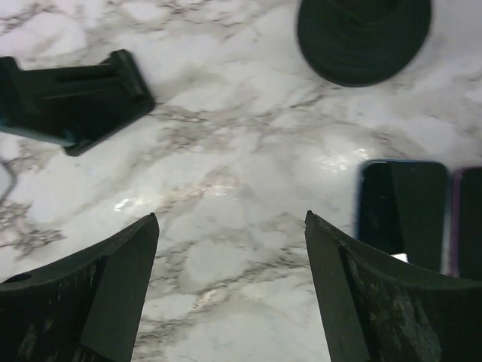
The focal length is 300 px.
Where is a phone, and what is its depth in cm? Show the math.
Position in the image: (402, 192)
Opposite edges: (357, 209), (445, 217)
Span in pixels = √((445 − 357)² + (217 − 209)²) = 88 px
True span ≈ 7.2 cm
Distance from the camera = focal length × true span / span in pixels = 300 × 7.2 / 88 = 24.5 cm
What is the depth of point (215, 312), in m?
0.296
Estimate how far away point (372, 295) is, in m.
0.070
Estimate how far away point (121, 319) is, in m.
0.106
